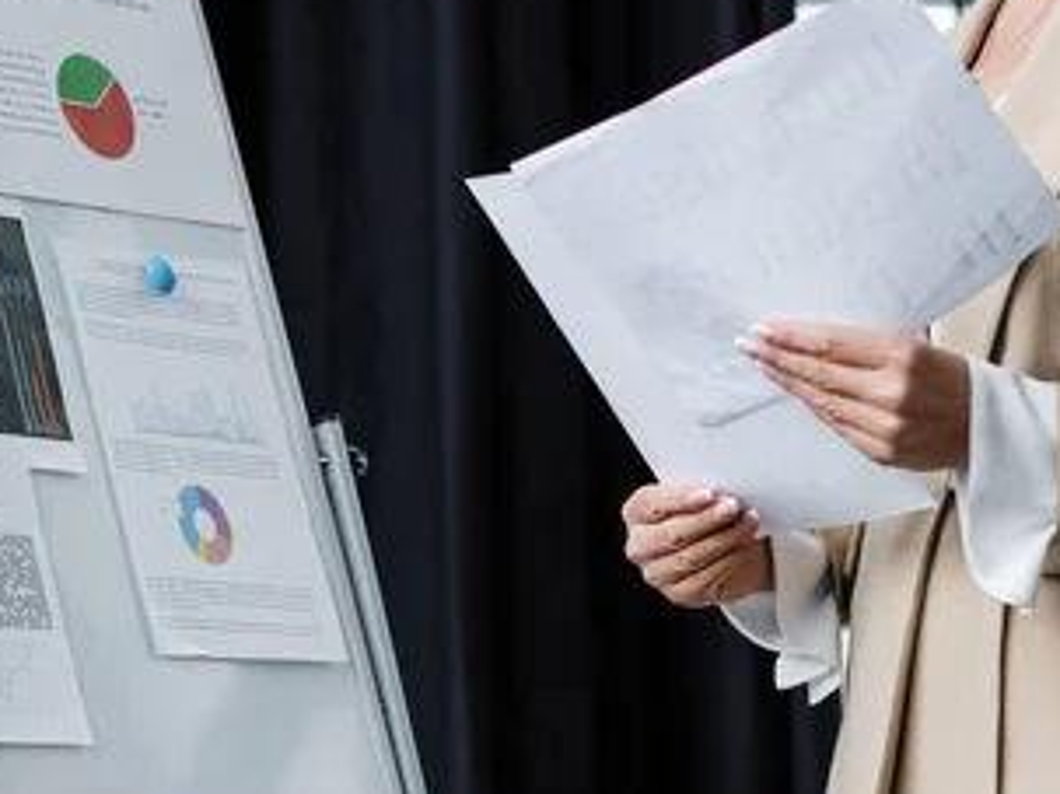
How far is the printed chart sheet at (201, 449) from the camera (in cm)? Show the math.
Edge pixels: (150, 253), (251, 660)
Real span ≈ 27.9 cm
Apparent span = √((251 - 150)² + (660 - 253)²) = 419 px
Focal length ≈ 4800 px
Distance from the camera = focal length · real span / apparent span = 4800 · 27.9 / 419 = 319.6 cm
